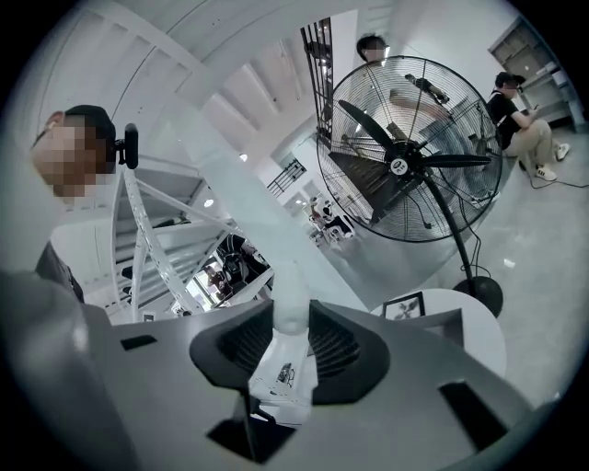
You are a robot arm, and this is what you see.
Q1. Figure out whether pixel (x=192, y=147) or pixel (x=189, y=210) is nearer the camera.
A1. pixel (x=189, y=210)

Q2. Which of the two, pixel (x=245, y=253) or pixel (x=284, y=130), is further from the camera?
A2. pixel (x=284, y=130)

Q3. Work out how far pixel (x=216, y=164) is from the camera's viewpoint. Measure in meters. Number only.
A3. 0.730

Q4. From where the camera is, is pixel (x=267, y=166) the more distant one compared to pixel (x=363, y=125)? Write 1 for yes and 0 for no.
A4. 1

Q5. Next, the distance between pixel (x=189, y=210) and pixel (x=267, y=166). Measure in meters. Number only.
A5. 6.425

Q6. Kindly provide the distance between pixel (x=284, y=130) and pixel (x=216, y=164). Measure in meters. Number only.
A6. 6.208

